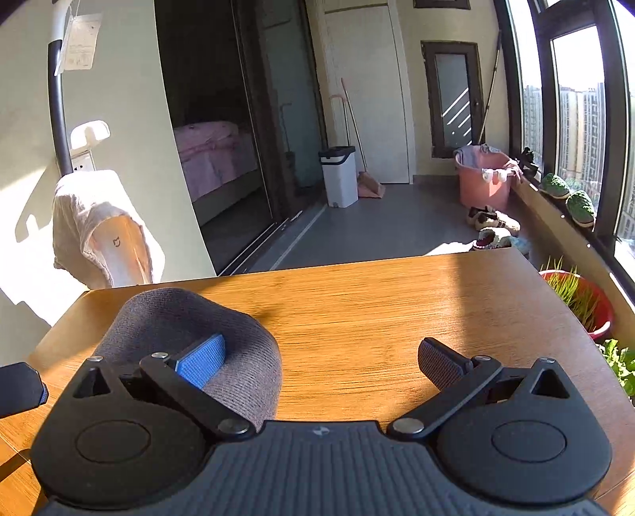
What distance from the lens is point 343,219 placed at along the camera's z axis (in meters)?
1.824

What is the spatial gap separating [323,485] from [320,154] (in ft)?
6.570

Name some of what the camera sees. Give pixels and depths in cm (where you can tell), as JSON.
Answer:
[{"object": "red plant pot", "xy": [583, 306]}, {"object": "pink bucket", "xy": [484, 179], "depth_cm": 146.2}, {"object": "cream towel", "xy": [99, 226]}, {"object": "white bin", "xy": [339, 175], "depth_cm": 185.9}]

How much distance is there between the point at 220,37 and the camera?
1.203 meters

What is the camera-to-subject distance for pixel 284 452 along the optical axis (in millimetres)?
48

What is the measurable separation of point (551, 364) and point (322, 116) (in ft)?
8.055

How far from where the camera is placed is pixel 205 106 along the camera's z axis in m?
1.615

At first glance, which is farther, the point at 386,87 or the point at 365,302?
the point at 386,87

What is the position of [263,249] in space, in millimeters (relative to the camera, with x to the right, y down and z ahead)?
(-298, -99, 1499)

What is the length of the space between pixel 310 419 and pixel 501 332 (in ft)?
0.493

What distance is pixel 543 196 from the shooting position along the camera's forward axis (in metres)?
1.239

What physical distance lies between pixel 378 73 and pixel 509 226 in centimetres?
148.7

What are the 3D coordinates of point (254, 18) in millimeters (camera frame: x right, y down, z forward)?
(-361, -1348, 1137)

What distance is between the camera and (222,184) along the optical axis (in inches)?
76.78

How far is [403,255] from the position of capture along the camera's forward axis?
4.483 feet

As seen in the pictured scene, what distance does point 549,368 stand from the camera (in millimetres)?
68

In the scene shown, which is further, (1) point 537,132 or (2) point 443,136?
(2) point 443,136

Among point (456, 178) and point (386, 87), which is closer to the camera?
point (386, 87)
